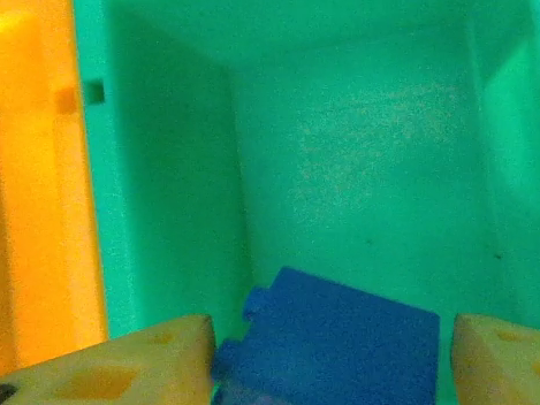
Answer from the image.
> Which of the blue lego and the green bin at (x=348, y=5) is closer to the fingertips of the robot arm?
The blue lego
